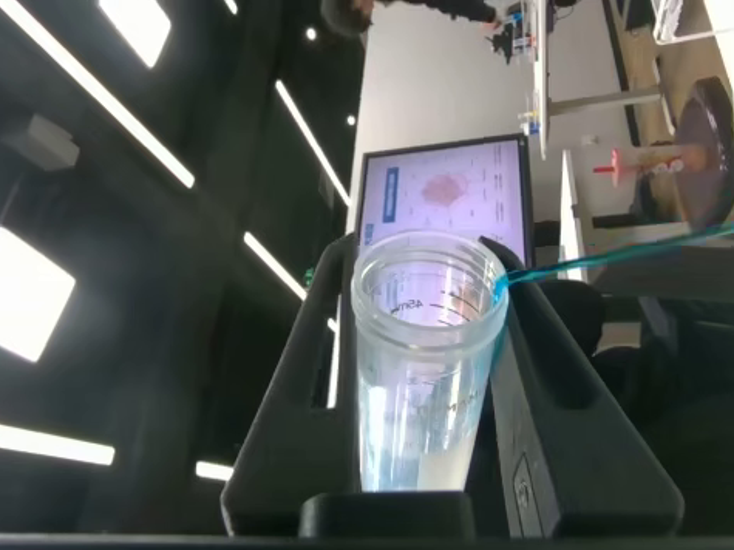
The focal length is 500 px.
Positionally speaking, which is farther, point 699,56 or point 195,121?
point 195,121

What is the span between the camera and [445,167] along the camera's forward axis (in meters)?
3.392

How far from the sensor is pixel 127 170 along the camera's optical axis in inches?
165.69

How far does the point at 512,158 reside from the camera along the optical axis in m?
3.265

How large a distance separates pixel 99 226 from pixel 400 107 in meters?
2.587

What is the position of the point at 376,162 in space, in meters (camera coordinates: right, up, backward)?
(0.068, 0.805, -3.593)

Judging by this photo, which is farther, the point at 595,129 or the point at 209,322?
the point at 209,322

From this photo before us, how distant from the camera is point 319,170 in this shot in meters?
5.611

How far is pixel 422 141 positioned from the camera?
3763mm

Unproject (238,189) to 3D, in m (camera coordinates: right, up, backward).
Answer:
(-1.319, 0.883, -5.168)

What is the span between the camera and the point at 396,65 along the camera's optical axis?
413.0 centimetres

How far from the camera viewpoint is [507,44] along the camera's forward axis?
3042 millimetres

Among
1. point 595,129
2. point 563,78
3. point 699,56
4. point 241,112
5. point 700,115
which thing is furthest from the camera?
point 241,112

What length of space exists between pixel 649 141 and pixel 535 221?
891 mm

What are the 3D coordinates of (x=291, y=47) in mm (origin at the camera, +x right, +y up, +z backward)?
(-876, 2640, -5783)

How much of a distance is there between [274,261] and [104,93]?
2.333 meters

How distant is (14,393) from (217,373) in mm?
1768

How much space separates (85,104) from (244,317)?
2.431 m

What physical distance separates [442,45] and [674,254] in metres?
3.651

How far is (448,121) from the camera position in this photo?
375.6cm

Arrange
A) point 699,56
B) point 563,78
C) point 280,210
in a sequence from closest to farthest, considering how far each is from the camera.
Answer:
1. point 699,56
2. point 563,78
3. point 280,210

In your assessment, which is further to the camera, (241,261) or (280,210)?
(280,210)

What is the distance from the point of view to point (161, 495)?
453.7cm
